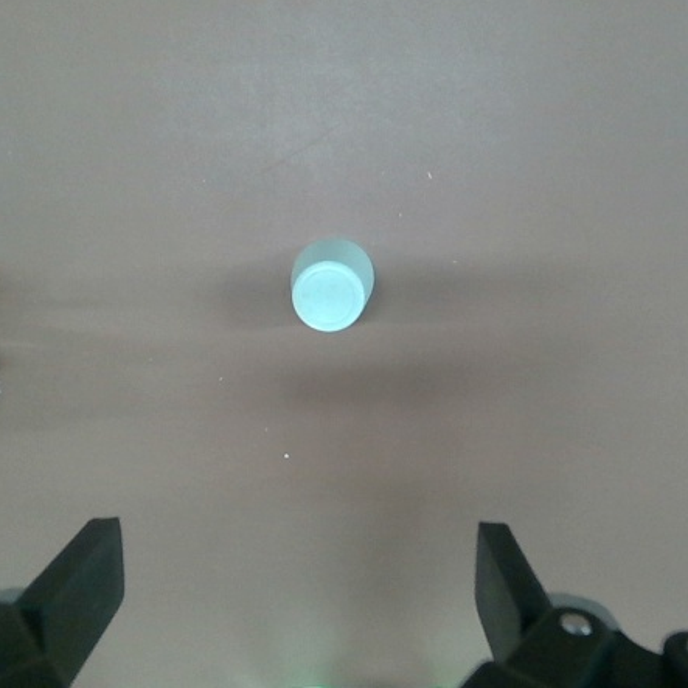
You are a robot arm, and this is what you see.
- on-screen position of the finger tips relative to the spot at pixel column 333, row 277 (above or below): below
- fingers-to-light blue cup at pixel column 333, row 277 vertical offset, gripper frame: 0.056 m up
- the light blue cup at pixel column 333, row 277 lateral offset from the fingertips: 0.004 m to the right
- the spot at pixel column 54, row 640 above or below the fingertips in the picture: below
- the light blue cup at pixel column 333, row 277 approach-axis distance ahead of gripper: 0.304 m
